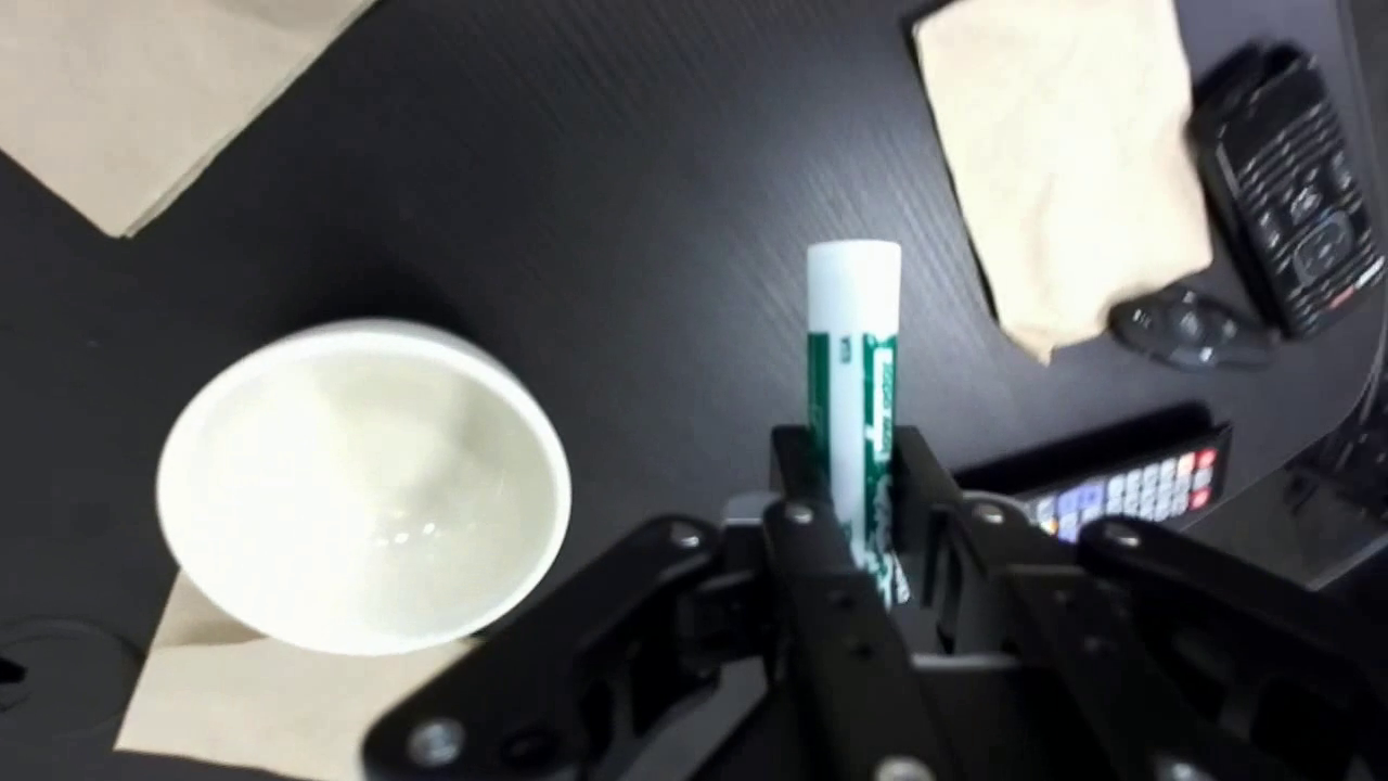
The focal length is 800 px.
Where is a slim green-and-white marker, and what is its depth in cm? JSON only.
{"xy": [855, 267], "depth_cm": 15.1}
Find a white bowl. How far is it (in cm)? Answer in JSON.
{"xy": [363, 489], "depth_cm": 32.0}
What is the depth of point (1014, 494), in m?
0.415
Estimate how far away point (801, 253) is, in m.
0.326
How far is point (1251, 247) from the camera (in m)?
0.354
